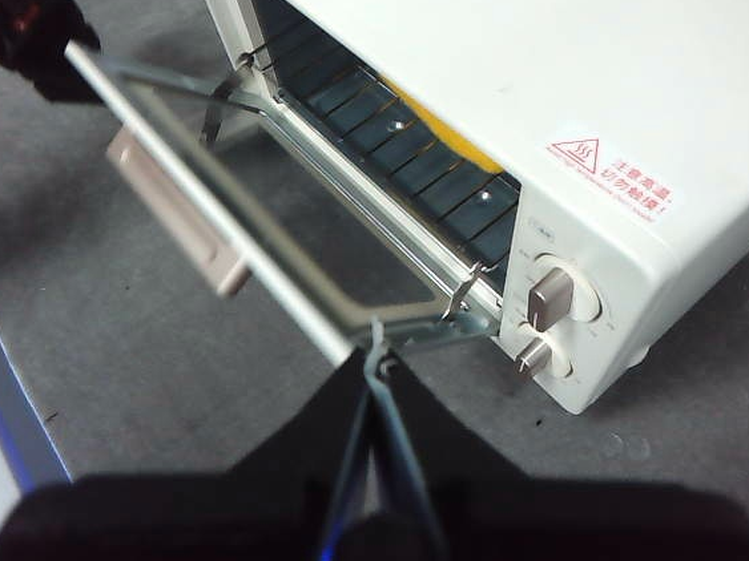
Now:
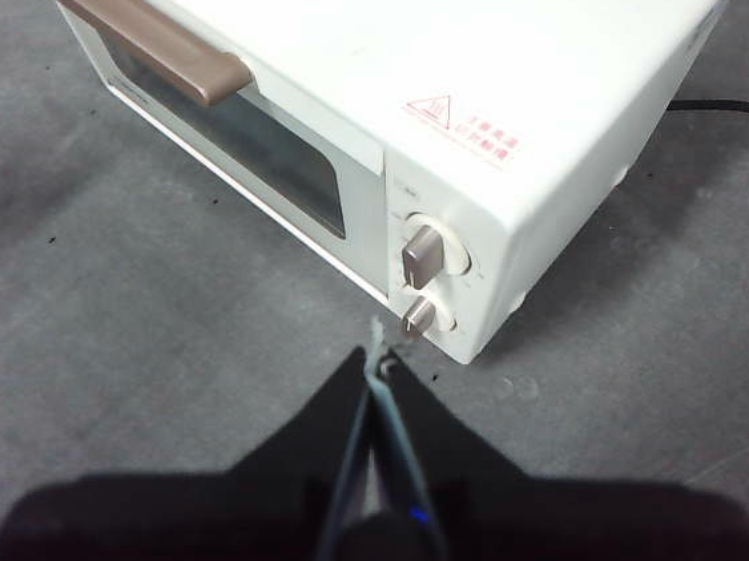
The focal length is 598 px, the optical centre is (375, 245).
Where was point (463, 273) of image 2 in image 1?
[591, 320]
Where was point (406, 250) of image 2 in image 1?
[534, 291]
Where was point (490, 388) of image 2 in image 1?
[597, 442]
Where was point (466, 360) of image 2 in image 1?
[576, 411]
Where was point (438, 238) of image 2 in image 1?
[568, 282]
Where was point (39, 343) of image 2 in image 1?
[165, 333]
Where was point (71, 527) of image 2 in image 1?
on the gripper
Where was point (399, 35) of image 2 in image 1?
[549, 75]
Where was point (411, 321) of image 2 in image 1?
[526, 362]
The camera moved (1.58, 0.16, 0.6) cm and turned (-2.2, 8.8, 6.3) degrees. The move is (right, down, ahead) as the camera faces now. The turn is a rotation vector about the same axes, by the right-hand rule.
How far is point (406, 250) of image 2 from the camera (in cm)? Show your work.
Same point in image 1: (534, 291)
Lens distortion: small
With the camera's turn undone = (534, 291) rotated by (2.2, -8.8, -6.3) degrees = (441, 255)
Disparity in x = 441 − 406 = 35 px
Pixels from centre = 441 − 375 = 66 px
Depth = (focal length × move right − pixels from centre × move ahead) ÷ disparity = (598 × 1.58 − 66 × 0.6) ÷ 35 = (944.84 − 39.6) ÷ 35 = 905.24 ÷ 35 = 25.9 cm
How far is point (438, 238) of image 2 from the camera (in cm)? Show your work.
Same point in image 1: (568, 282)
Lens distortion: small
With the camera's turn undone = (568, 282) rotated by (2.2, -8.8, -6.3) degrees = (472, 242)
Disparity in x = 472 − 438 = 34 px
Pixels from centre = 472 − 375 = 97 px
Depth = (focal length × move right − pixels from centre × move ahead) ÷ disparity = (598 × 1.58 − 97 × 0.6) ÷ 34 = (944.84 − 58.2) ÷ 34 = 886.64 ÷ 34 = 26.1 cm
